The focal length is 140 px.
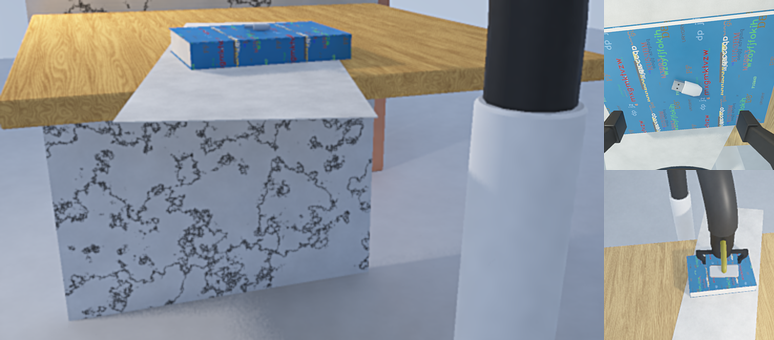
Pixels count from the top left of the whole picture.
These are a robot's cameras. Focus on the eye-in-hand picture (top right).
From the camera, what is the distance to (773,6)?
0.158m

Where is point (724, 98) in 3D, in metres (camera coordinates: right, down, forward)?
(0.045, 0.017, 0.181)

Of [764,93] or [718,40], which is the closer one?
[718,40]

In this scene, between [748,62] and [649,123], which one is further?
[649,123]

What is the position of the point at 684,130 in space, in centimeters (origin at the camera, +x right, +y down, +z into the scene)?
(-0.7, 8.1, 25.7)

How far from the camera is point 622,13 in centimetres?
15.4

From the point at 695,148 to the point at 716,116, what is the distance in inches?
4.82

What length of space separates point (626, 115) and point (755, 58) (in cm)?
17.1

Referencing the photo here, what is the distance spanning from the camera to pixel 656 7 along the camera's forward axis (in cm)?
15.3

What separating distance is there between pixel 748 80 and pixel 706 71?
5.1 cm

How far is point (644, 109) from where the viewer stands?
186mm

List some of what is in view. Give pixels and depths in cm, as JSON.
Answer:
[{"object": "plug", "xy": [687, 87], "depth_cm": 15.9}, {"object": "book", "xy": [690, 55], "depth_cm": 14.9}]

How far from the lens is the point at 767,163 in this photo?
1640 millimetres

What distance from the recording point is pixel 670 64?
0.504 feet

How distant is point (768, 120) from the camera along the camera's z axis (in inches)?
9.94

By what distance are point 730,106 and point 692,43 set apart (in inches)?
3.84

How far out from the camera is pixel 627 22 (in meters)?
0.159

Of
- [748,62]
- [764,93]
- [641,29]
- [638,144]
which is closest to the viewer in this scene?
[641,29]
